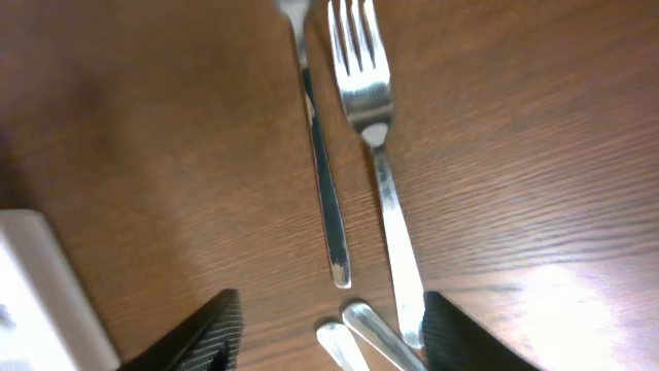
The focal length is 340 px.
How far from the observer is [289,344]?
0.211 metres

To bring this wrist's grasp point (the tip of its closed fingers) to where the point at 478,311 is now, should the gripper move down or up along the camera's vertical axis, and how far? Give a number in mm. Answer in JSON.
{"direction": "down", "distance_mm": 39}

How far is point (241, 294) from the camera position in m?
0.209

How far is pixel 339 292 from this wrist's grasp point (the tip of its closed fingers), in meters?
0.111

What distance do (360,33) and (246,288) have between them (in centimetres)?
16.2

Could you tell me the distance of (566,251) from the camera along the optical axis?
18.2 cm

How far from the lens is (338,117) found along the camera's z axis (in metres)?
0.183

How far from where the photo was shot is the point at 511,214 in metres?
0.181

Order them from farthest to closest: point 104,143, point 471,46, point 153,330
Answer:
point 153,330 → point 104,143 → point 471,46

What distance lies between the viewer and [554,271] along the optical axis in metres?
0.184

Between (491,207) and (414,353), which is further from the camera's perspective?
(414,353)

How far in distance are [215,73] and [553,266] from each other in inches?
8.52

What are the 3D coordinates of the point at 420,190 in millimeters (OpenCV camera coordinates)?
(52, 3, 185)

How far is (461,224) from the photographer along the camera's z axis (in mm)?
185

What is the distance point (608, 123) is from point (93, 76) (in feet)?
0.929

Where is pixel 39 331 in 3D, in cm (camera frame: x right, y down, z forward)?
(-14.7, 7.5, 17.0)

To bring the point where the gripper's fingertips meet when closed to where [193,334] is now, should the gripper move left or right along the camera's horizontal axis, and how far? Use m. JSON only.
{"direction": "left", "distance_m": 0.027}

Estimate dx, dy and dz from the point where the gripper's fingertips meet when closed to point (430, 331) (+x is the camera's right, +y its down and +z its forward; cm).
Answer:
(2.7, 0.3, -1.0)

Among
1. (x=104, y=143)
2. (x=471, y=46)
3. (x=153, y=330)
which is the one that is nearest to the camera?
(x=471, y=46)

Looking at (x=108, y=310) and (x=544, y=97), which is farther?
(x=108, y=310)

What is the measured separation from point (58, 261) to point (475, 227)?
0.254 m

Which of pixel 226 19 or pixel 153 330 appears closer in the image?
pixel 226 19

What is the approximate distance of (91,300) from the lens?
8.76 inches

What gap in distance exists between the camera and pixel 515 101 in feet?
0.561

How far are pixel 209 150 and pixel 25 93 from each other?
12.1cm

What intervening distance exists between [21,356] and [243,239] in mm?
174

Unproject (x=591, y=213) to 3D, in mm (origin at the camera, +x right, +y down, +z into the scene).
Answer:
(141, 16, 177)
